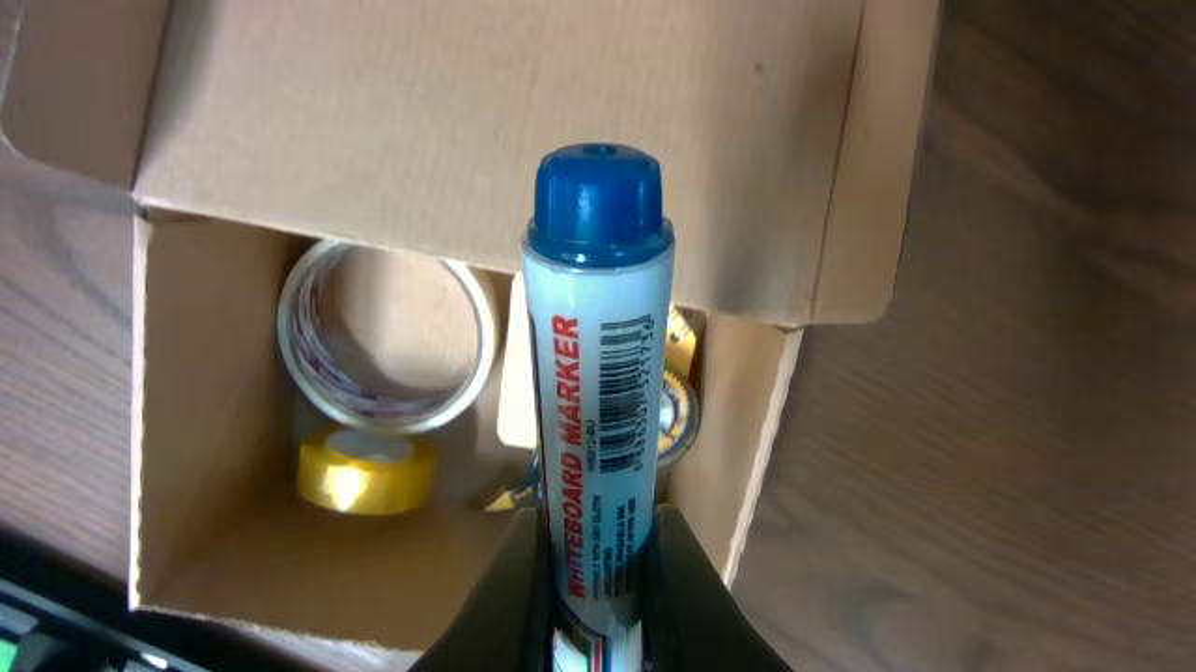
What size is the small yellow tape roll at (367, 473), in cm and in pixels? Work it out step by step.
True size ≈ 5.3 cm
Endpoints: (300, 466), (432, 481)
Size in the image = sqrt((432 - 300)^2 + (481 - 466)^2) = 133 px
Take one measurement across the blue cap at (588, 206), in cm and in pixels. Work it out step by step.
True size ≈ 1.2 cm
Endpoints: (535, 206), (660, 206)
Size in the image = 660 - 535 = 125 px
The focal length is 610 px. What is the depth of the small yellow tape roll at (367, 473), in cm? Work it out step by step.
Depth = focal length * true size / size in the image = 610 * 5.3 / 133 = 24.3 cm
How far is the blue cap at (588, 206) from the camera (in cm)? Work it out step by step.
Depth = focal length * true size / size in the image = 610 * 1.2 / 125 = 5.9 cm
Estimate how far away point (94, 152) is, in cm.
15.2
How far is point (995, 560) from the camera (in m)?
0.31
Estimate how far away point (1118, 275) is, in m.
0.27
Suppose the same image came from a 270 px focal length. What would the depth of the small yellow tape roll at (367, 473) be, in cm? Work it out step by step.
Depth = focal length * true size / size in the image = 270 * 5.3 / 133 = 10.8 cm
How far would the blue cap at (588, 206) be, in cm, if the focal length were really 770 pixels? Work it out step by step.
Depth = focal length * true size / size in the image = 770 * 1.2 / 125 = 7.4 cm
